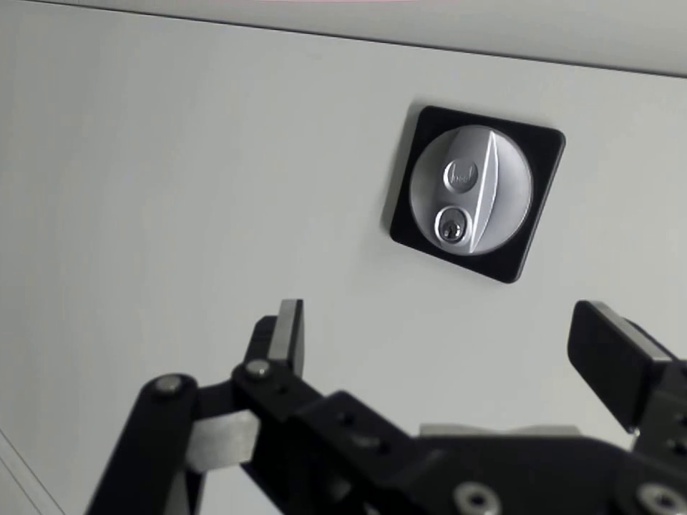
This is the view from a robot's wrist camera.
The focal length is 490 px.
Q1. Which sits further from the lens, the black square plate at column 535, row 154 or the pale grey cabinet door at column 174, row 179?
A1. The pale grey cabinet door, I'd say.

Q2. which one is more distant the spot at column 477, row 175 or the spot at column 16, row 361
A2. The spot at column 16, row 361 is further.

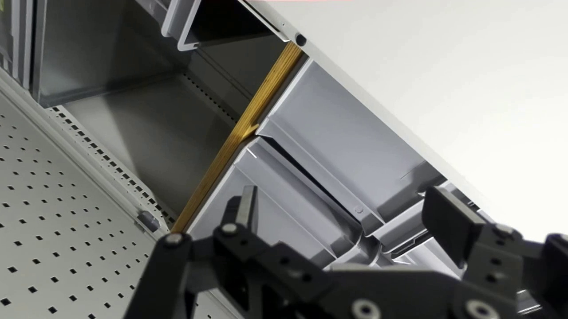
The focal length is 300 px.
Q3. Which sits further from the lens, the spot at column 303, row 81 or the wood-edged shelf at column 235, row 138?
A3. The wood-edged shelf at column 235, row 138, I'd say.

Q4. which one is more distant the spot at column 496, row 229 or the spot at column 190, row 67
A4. The spot at column 190, row 67 is further.

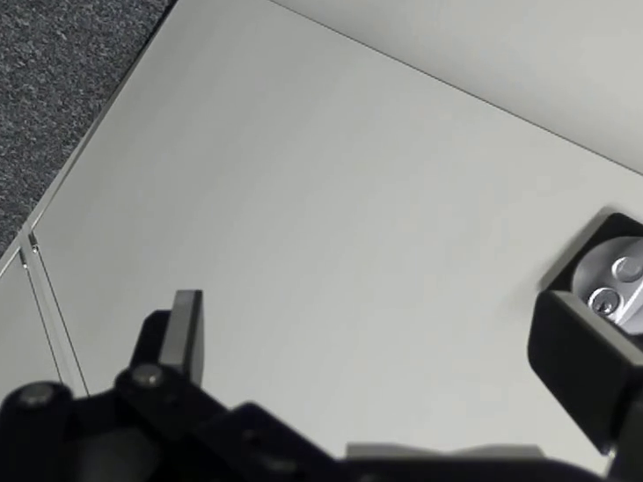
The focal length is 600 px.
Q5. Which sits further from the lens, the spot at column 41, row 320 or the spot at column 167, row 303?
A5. The spot at column 41, row 320, I'd say.

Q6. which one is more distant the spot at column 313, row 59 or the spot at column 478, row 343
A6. The spot at column 313, row 59 is further.

